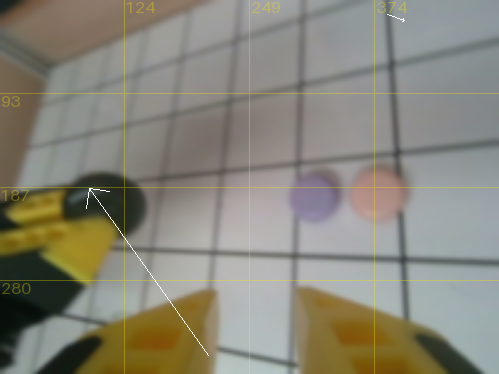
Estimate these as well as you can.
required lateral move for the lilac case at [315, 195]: Right.
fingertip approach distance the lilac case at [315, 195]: 199 millimeters.
